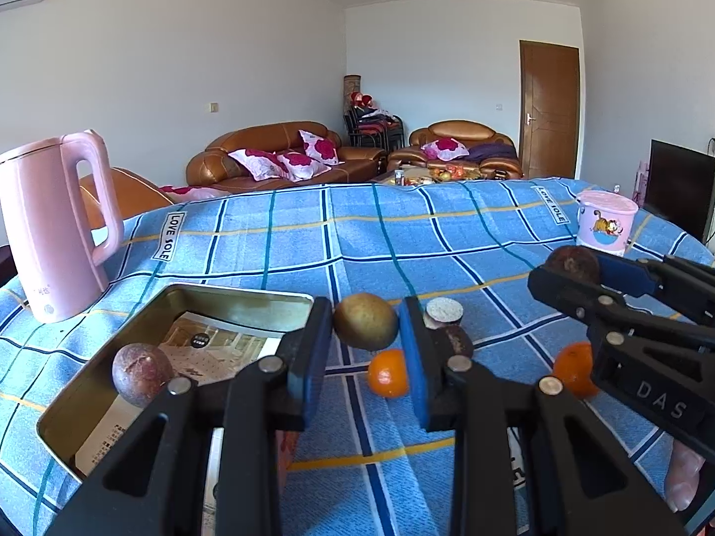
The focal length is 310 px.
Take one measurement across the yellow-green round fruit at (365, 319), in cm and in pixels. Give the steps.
Physical size ≈ 2.2 cm
Endpoints: (360, 348), (371, 294)
Size in the image = √((371 - 360)² + (348 - 294)²) = 55 px
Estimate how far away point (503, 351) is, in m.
0.218
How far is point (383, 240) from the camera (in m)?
0.387
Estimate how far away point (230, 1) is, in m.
2.181
